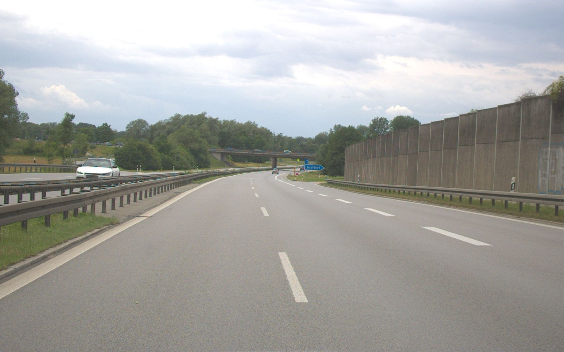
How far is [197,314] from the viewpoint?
10.3 m

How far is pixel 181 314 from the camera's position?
10.2 metres

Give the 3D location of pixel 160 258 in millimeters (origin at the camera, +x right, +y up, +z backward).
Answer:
(-1900, -1370, -16019)

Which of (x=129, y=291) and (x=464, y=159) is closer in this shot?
(x=129, y=291)

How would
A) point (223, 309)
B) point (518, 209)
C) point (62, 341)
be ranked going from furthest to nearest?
point (518, 209) → point (223, 309) → point (62, 341)

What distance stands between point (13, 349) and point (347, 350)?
273cm

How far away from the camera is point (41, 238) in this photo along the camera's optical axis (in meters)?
17.1

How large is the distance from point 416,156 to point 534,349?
61.3 meters

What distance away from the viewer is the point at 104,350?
8.33 metres

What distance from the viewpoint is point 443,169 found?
58.8 meters

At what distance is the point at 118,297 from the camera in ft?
37.7

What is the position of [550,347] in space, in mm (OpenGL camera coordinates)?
(2329, -1497, -8661)

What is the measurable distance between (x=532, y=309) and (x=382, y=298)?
5.61 feet

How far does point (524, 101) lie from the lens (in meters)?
40.0

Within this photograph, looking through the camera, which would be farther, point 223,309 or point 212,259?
point 212,259

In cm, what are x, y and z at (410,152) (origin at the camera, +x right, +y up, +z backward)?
(929, 138, -7150)

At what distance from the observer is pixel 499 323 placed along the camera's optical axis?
32.4 ft

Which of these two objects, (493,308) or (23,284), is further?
(23,284)

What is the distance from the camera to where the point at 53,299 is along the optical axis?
36.7ft

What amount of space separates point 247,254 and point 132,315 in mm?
7059

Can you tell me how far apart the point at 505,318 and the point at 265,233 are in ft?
40.1

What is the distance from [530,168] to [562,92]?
587cm

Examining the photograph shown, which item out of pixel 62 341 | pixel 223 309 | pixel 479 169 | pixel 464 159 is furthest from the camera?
pixel 464 159
